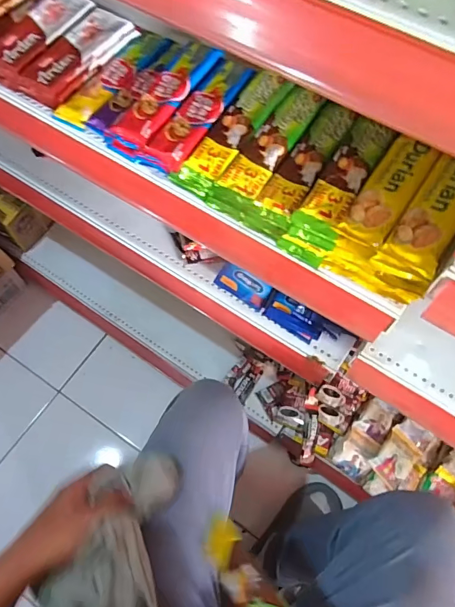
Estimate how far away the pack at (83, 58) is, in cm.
54.6
